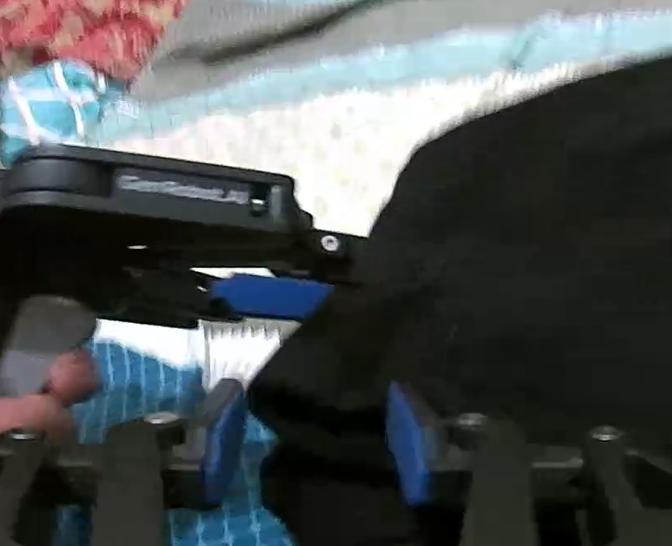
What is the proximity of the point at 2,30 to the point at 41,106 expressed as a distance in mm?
295

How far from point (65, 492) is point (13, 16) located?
1221 millimetres

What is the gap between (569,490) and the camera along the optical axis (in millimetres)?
82

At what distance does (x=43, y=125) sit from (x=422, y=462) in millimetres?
934

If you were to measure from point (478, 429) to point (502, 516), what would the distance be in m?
0.028

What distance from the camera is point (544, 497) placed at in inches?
3.24

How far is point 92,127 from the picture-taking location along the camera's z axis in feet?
2.839

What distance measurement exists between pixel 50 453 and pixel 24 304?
93 mm

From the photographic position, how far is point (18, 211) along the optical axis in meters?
0.132

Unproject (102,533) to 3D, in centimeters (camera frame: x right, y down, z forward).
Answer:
(-2.7, 3.0, 6.3)

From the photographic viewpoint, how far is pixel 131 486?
7.4cm

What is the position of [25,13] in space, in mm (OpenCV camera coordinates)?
(-594, -495, 1002)

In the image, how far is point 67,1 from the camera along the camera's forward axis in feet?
3.205

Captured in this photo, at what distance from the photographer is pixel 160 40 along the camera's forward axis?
0.880m

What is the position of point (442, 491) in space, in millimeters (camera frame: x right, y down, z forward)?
(16, 33, 88)

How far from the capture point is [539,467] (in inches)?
3.37

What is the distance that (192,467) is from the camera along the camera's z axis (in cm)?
8.4
